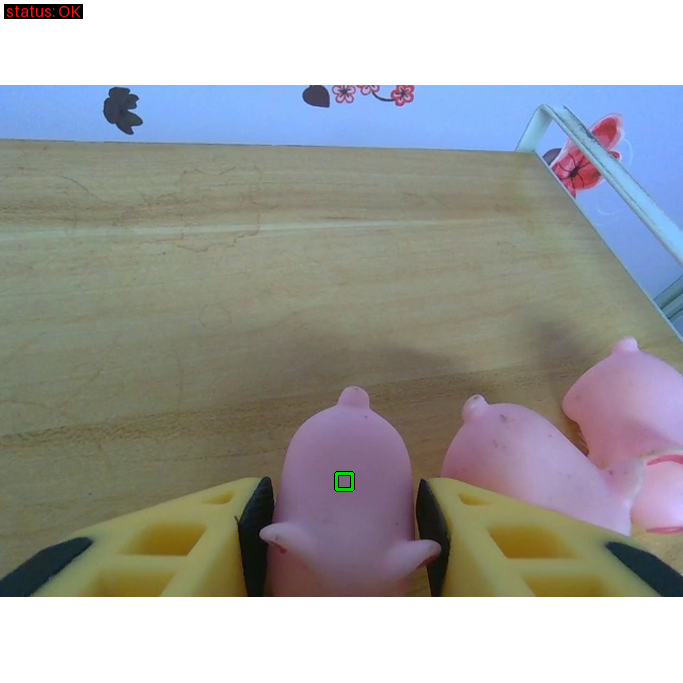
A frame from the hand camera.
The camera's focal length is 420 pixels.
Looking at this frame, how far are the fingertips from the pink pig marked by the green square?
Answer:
1.3 cm
